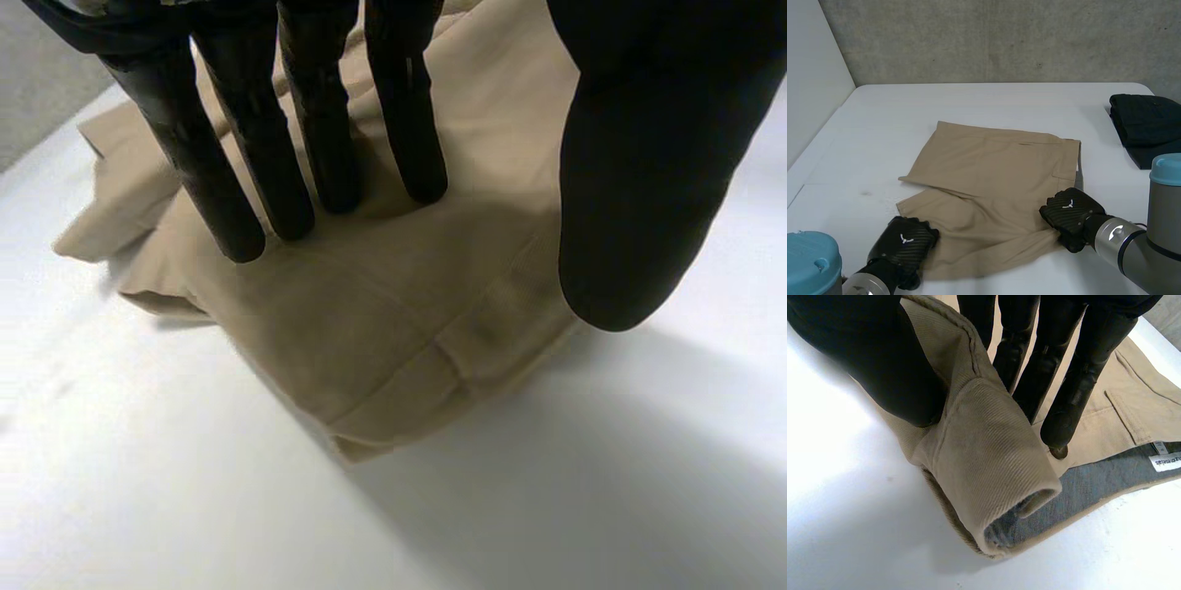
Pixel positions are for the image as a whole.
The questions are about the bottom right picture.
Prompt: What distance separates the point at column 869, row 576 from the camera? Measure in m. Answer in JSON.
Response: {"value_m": 0.108}

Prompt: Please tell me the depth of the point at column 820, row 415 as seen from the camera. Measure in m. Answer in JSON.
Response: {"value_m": 0.140}

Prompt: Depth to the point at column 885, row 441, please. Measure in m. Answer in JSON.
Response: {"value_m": 0.144}

